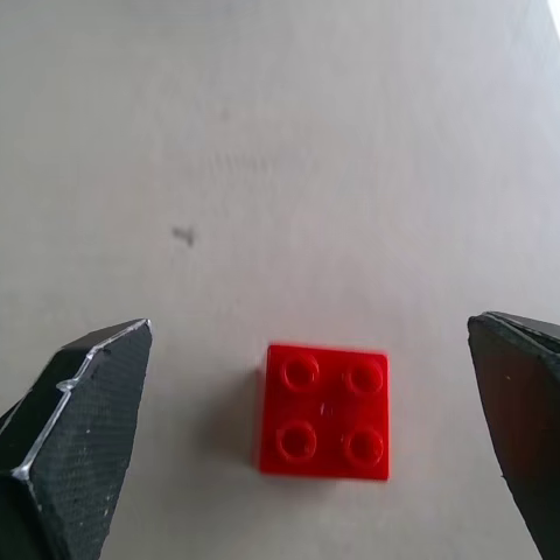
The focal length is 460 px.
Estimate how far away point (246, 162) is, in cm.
17.4
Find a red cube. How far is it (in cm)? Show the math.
Pixel: (324, 411)
Edges: (322, 476), (331, 348)
Size in the image = sqrt((331 - 322)^2 + (476 - 348)^2) = 128 px
Physical size: about 3.0 cm
Distance from the camera = focal length * physical size / size in the image = 460 * 3.0 / 128 = 10.8 cm
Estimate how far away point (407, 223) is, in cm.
17.3
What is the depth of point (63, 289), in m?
0.147
